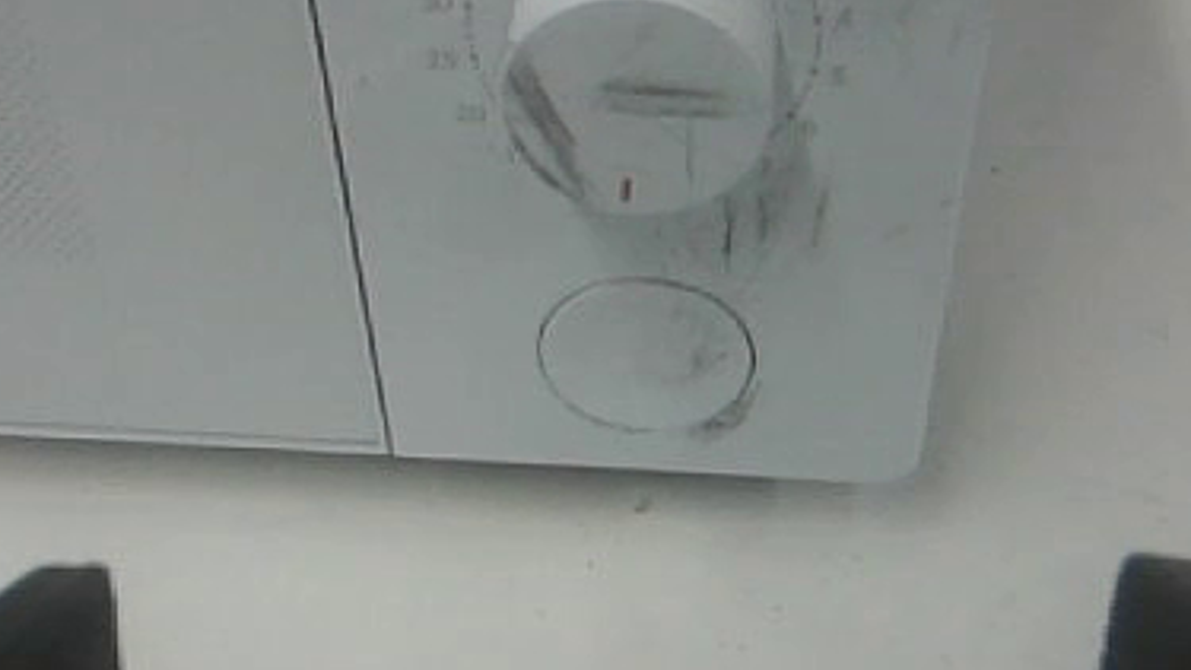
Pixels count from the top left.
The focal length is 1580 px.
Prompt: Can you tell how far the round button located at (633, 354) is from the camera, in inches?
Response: 10.3 inches from the camera.

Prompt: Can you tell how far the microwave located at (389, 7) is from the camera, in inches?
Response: 8.7 inches from the camera.

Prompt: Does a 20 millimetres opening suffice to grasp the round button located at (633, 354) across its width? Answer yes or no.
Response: No

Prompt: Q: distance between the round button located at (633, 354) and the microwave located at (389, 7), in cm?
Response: It's about 7.4 centimetres.

